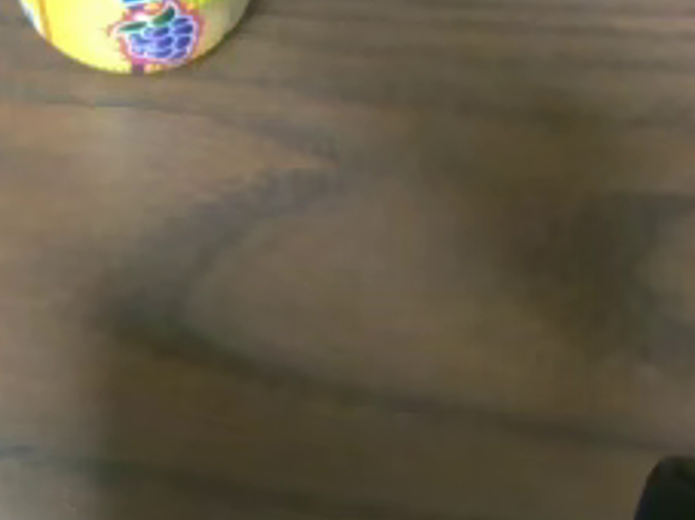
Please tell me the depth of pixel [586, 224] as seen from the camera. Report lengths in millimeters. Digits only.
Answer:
230
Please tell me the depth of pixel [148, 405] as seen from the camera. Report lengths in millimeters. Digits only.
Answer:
202
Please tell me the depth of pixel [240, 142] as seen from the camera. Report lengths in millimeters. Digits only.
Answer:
222
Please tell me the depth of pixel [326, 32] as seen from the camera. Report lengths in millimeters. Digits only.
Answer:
235
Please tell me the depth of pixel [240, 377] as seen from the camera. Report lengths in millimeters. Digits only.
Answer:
207
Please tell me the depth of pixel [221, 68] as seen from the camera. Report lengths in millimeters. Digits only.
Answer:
227
